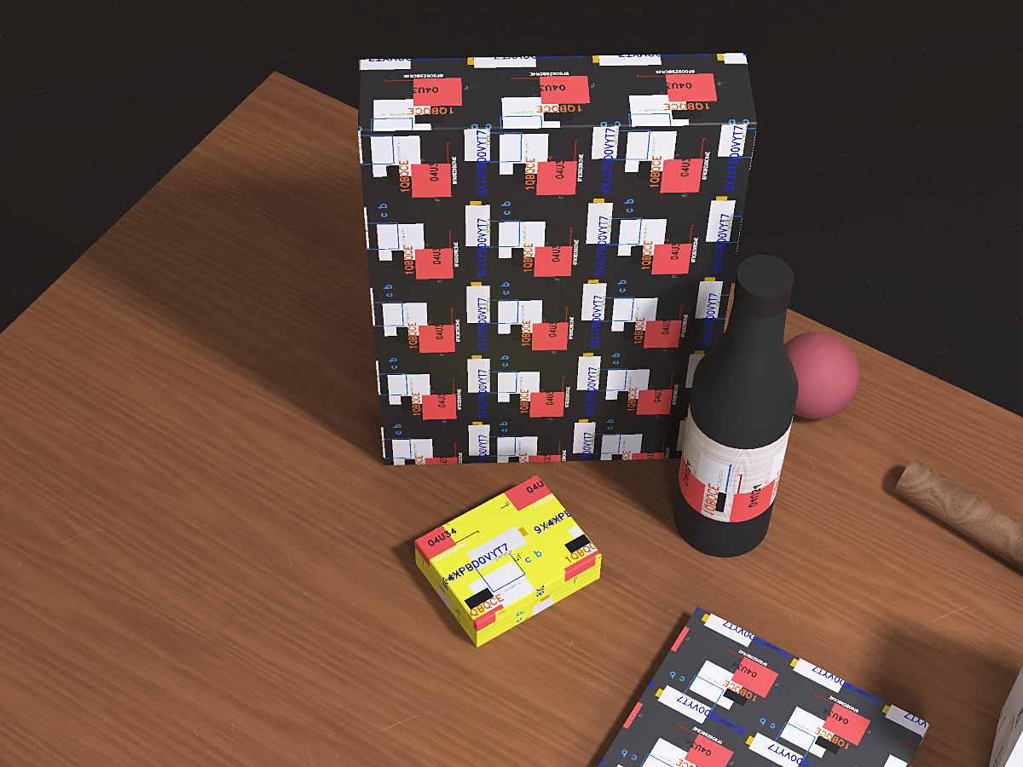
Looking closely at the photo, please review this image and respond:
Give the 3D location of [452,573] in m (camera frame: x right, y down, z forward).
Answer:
(-0.035, 0.114, 1.087)

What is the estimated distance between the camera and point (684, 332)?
1.07 m

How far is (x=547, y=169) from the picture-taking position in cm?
96.0

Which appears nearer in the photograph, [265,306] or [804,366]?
[804,366]

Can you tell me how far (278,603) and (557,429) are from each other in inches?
8.01

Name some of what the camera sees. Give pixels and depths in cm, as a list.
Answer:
- bottle (739,418): 101.8 cm
- ball (823,374): 115.3 cm

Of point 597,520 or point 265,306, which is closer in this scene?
point 597,520

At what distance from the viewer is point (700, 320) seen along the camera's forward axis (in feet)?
3.49

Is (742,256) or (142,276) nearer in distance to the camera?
(142,276)

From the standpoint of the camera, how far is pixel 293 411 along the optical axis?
3.921ft

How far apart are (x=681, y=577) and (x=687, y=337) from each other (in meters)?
0.15

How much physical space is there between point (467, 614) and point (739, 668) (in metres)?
0.16

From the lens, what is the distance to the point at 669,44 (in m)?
2.41

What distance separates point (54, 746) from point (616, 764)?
0.32 meters

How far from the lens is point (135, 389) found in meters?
1.21

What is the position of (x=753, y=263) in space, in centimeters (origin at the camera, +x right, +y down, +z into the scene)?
(12.9, -6.4, 97.0)

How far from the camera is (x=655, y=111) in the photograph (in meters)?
0.94

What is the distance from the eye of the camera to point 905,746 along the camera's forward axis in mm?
1036
